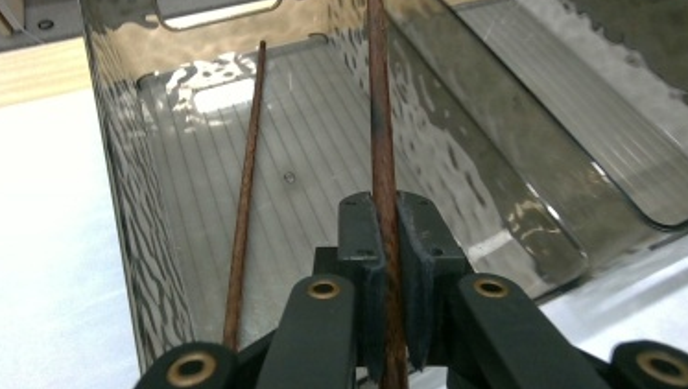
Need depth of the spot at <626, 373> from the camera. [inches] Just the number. 2.1
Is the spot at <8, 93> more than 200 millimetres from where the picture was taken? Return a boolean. true
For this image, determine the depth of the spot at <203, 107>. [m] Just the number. 0.279
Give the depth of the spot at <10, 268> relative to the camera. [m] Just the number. 0.213
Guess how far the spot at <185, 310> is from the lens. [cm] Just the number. 19.7
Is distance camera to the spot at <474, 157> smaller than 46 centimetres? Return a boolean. true
